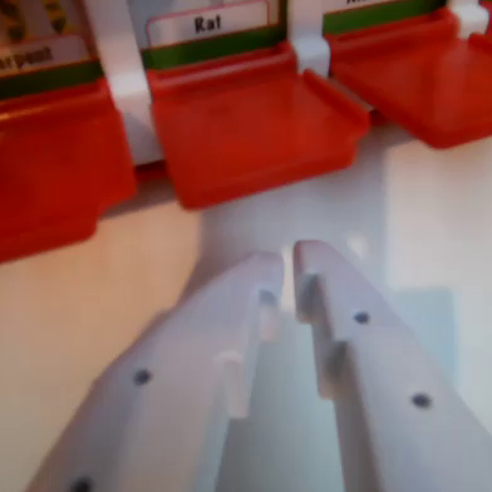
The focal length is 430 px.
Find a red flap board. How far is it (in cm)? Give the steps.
Position in the image: (247, 124)
Edges: (162, 143), (343, 93)
Apparent size = sqrt((343 - 162)**2 + (143 - 93)**2) = 188 px
Real size ~ 2.7 cm
Depth = focal length * real size / apparent size = 430 * 2.7 / 188 = 6.2 cm
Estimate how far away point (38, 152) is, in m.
0.061
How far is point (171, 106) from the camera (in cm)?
6.9
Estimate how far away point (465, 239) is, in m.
0.104
